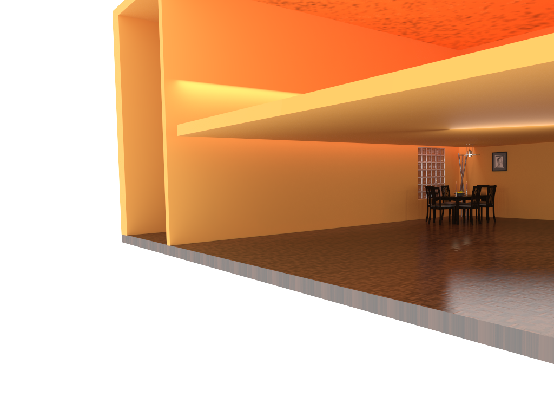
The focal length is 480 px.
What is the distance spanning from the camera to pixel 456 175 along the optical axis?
12323 millimetres

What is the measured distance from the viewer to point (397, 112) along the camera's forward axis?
204 inches

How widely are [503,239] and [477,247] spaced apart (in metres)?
1.09

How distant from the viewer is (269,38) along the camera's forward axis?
8.72 m

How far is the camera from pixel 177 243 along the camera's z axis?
25.6 feet

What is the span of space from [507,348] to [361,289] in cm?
142

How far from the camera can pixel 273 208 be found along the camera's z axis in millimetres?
8914

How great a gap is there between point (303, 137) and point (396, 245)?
7.66ft

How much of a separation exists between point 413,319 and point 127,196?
6.84 m

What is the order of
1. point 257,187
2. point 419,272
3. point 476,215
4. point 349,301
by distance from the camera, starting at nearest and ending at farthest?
point 349,301, point 419,272, point 257,187, point 476,215

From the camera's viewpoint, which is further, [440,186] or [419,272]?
[440,186]

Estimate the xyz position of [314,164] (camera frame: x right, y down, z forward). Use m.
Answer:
(0.73, -0.86, 9.46)

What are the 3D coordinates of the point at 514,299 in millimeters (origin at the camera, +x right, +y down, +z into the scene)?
(1956, 754, 3947)

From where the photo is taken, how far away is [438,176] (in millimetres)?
11906

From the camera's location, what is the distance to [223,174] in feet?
27.1

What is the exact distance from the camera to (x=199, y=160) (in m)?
7.97

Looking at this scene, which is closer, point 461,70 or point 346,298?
point 461,70

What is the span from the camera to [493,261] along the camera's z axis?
225 inches

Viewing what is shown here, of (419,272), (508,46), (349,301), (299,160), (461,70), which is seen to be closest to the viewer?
(508,46)

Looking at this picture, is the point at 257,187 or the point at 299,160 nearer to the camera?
the point at 257,187

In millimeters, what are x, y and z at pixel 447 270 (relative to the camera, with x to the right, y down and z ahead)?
(1856, 679, 5216)

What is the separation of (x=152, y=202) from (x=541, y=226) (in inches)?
304

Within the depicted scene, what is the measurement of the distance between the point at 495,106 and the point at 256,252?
11.8 ft
